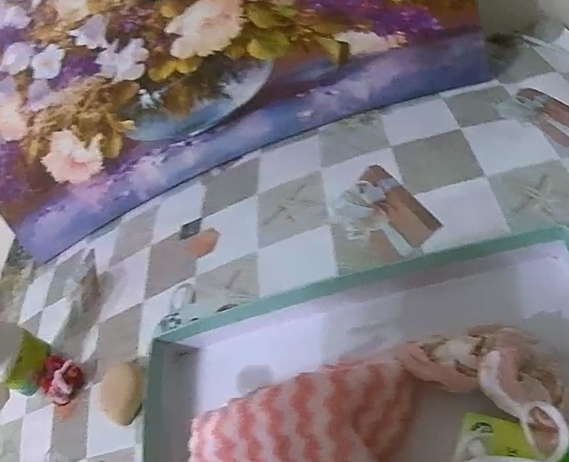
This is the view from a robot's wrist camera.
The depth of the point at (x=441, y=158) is 34.2 centimeters.
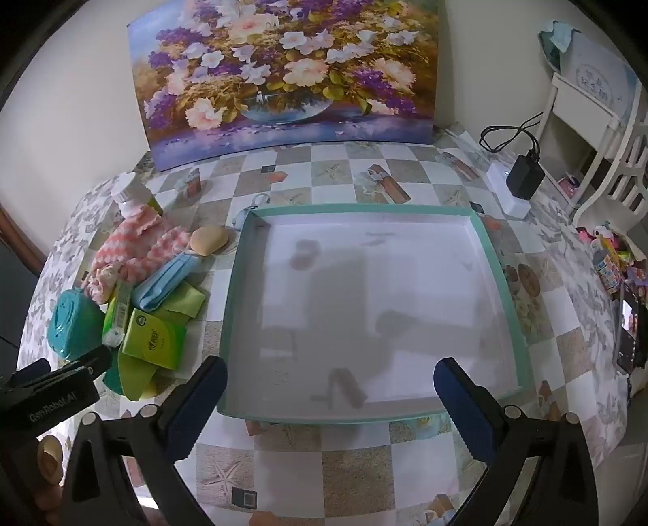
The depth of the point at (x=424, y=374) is 21.1 centimeters.
